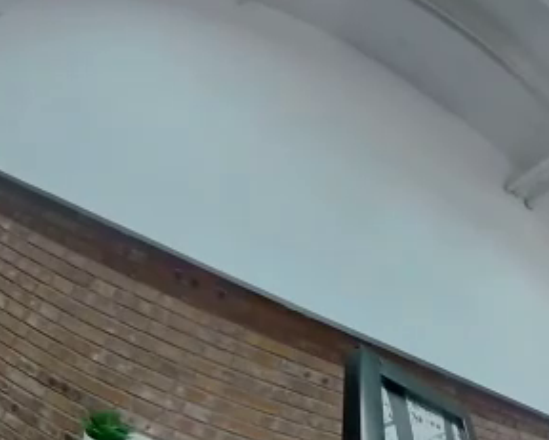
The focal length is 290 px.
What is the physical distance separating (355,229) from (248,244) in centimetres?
45.1

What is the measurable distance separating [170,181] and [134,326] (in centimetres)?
56.5

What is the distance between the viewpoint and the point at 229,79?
60.46 inches

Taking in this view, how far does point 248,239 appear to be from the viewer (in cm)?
115.3

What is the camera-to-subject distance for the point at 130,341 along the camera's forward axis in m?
1.052

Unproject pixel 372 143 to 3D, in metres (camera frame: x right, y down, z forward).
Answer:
(0.473, -0.409, 1.482)

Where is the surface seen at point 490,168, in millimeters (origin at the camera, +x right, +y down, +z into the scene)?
(1345, -443, 1615)

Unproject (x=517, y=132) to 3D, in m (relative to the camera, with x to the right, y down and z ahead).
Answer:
(1.521, -0.735, 1.576)

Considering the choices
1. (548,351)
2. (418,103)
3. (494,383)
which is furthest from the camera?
(418,103)

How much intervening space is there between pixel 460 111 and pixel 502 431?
2.077 m

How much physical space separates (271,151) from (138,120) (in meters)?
0.603

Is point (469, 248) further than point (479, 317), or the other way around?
point (469, 248)

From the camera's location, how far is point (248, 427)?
0.925 meters

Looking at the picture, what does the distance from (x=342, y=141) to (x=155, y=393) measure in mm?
1349

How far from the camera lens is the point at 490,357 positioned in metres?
1.022

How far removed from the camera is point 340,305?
106.7 centimetres

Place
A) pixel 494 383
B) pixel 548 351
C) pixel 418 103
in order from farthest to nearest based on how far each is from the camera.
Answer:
pixel 418 103 > pixel 548 351 > pixel 494 383

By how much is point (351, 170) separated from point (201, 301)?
34.47 inches

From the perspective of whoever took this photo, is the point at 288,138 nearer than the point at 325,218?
No

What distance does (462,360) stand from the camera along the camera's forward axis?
1003 millimetres

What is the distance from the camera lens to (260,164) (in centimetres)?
131.4

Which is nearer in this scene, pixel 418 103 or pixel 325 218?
pixel 325 218

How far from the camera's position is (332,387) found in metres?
1.020
